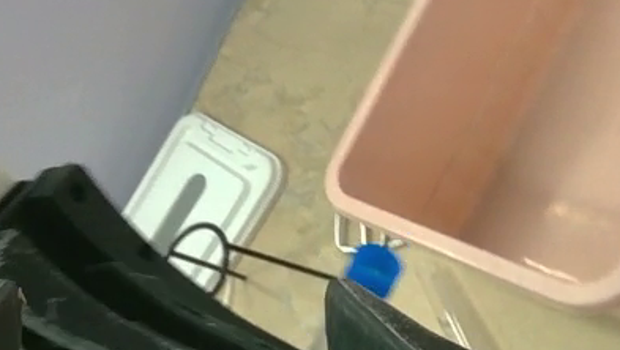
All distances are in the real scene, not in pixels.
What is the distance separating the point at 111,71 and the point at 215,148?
19.1cm

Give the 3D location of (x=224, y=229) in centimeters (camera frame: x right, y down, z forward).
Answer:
(-9.4, 5.9, 73.6)

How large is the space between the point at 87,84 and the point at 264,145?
0.256 metres

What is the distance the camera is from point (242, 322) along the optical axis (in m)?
0.228

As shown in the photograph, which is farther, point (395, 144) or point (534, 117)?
point (534, 117)

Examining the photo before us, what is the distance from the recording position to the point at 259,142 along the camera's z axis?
2.557ft

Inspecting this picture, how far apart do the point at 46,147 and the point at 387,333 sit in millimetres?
793

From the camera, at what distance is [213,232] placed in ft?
2.446

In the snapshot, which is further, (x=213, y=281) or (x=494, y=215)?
(x=213, y=281)

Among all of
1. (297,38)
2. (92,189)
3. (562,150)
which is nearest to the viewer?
(92,189)

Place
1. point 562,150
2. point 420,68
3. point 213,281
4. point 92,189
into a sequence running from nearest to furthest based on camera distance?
point 92,189 < point 420,68 < point 562,150 < point 213,281

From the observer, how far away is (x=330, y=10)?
79.7cm

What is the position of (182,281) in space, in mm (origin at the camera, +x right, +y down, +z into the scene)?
(-45, 37, 233)

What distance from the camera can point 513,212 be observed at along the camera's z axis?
0.565m

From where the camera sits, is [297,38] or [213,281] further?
[297,38]

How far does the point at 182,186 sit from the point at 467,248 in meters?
0.467

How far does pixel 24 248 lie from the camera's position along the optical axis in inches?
8.00

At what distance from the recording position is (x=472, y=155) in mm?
582

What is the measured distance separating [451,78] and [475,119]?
46 mm

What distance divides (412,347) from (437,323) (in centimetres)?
47.9

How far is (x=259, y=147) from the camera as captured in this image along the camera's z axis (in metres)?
0.764

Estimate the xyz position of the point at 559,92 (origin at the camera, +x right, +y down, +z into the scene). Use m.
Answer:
(0.190, -0.063, 0.585)

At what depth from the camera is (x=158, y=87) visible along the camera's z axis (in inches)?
36.31
